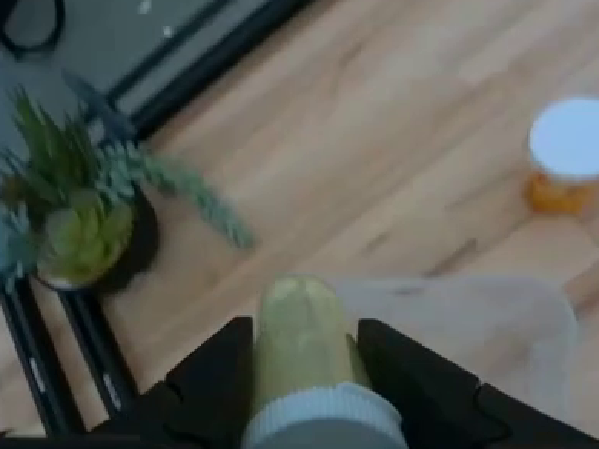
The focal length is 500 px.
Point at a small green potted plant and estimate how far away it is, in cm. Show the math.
Pixel: (66, 231)
Edges: (77, 289), (142, 147)
Size in pixels = √((142 − 77)² + (289 − 147)²) = 156 px
True size ≈ 11.8 cm
Distance from the camera = focal length × true size ÷ size in pixels = 500 × 11.8 ÷ 156 = 37.8 cm
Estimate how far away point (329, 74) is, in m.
0.40
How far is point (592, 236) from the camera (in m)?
0.30
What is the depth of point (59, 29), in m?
1.76
